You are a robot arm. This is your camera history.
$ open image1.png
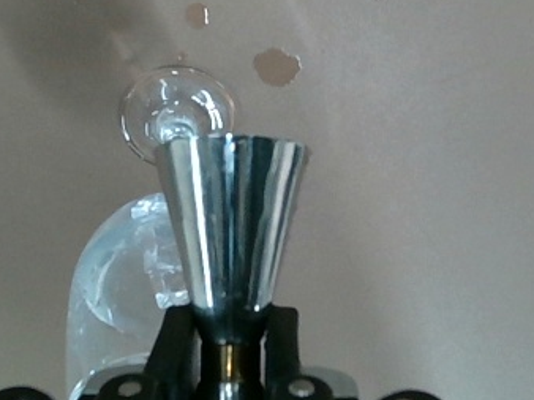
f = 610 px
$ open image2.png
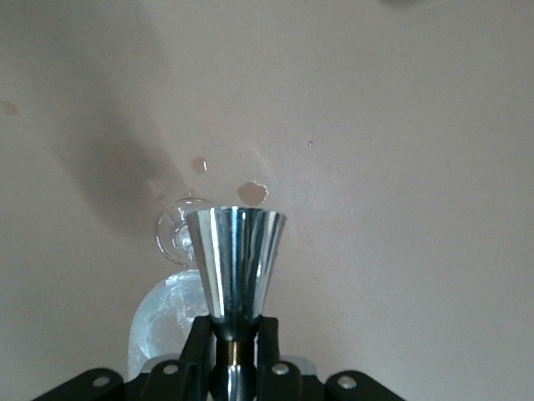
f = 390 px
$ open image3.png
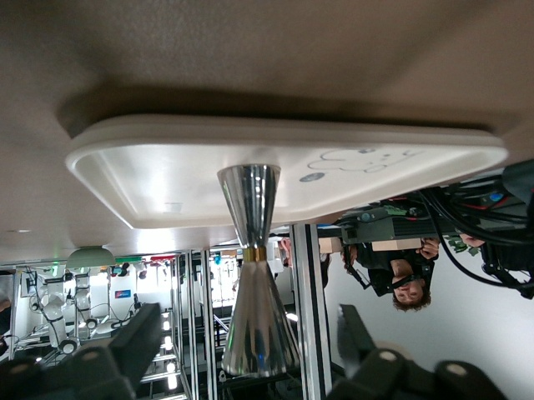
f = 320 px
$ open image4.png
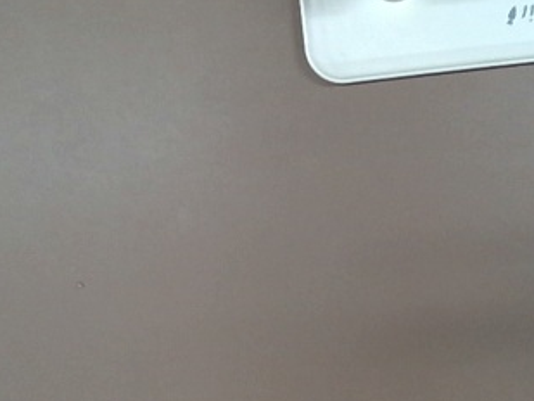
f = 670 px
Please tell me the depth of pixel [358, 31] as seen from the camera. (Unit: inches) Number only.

25.0

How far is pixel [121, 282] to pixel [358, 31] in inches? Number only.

12.9

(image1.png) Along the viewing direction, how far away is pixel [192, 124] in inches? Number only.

14.3

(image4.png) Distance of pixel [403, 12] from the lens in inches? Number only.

25.0

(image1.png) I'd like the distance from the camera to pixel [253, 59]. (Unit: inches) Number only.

13.6

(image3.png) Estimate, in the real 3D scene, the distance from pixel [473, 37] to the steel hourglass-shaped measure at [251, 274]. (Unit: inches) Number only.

6.1

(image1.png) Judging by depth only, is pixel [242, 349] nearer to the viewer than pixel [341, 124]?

yes

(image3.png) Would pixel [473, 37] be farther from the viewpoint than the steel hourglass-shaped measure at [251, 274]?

no

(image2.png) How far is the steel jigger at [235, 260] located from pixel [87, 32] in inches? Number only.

9.6

